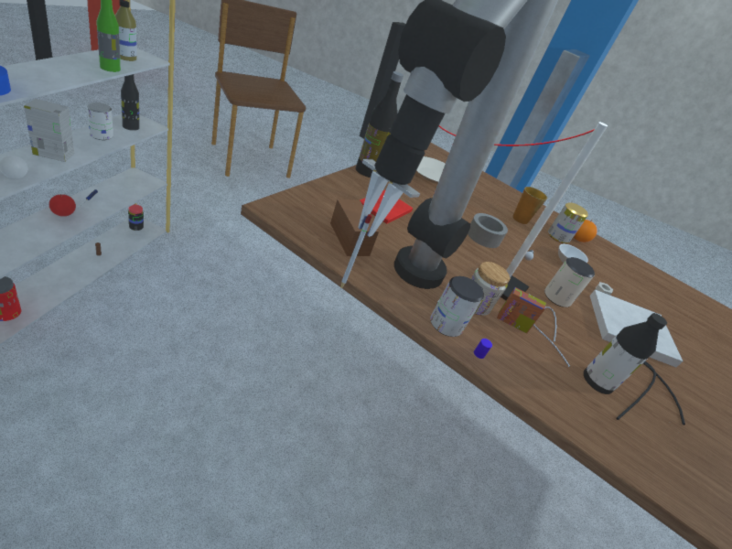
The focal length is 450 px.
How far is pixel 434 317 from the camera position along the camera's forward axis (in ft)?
3.069

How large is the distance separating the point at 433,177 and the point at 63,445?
138.8 cm

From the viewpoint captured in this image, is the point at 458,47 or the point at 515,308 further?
the point at 515,308

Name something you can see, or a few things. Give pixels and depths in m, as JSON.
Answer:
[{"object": "jar", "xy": [490, 285], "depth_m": 0.964}, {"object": "block", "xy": [349, 227], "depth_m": 1.028}, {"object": "cup", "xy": [529, 204], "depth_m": 1.396}, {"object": "bottle", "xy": [624, 354], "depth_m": 0.877}]

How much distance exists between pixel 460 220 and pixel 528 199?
1.772 feet

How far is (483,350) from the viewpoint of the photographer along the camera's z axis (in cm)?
89.7

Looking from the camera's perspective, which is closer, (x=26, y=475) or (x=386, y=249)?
(x=386, y=249)

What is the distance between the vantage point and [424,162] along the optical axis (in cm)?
156.2

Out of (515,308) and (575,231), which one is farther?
(575,231)

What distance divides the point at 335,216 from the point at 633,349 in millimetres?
693

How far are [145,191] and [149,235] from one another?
0.854 ft

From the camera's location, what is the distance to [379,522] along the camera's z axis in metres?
1.403

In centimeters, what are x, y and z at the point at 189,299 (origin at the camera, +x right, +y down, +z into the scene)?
(-72.8, 10.4, 186.6)

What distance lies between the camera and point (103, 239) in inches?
77.75

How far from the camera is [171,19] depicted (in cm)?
157.6

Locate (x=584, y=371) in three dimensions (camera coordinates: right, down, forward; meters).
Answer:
(0.467, 0.209, 0.967)

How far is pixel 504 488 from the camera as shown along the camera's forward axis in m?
1.621

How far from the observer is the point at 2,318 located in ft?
5.023
